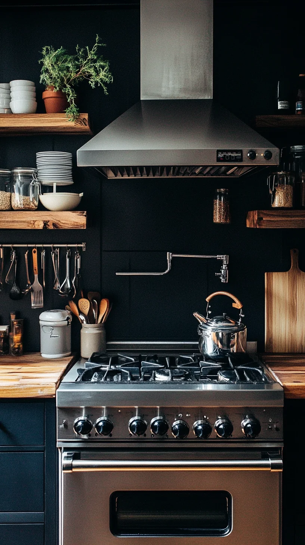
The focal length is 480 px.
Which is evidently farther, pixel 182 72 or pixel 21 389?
pixel 182 72

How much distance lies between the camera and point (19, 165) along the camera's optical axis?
8.23ft

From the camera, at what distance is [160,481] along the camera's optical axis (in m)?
1.81

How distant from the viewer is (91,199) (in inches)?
98.7

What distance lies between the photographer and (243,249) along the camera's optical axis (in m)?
2.51

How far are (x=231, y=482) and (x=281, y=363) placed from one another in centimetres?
65

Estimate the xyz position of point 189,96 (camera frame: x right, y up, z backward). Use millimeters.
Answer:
(178, 839, -2281)

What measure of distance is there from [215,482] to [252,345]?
2.67ft

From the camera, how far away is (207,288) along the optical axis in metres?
2.52

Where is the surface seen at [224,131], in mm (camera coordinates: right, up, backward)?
(304, 591, -2002)

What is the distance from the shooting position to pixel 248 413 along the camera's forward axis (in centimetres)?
184

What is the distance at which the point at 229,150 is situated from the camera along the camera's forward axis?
6.25 ft

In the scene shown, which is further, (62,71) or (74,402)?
(62,71)

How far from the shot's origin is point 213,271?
252 cm

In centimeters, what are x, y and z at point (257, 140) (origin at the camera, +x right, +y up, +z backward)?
(43, 54, -196)

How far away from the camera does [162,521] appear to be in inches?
72.8

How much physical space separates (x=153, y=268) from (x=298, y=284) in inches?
29.8

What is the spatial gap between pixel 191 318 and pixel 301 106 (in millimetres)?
1181

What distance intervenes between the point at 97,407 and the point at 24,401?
0.33 m

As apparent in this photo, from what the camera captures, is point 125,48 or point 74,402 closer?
point 74,402

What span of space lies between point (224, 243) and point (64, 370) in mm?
1043
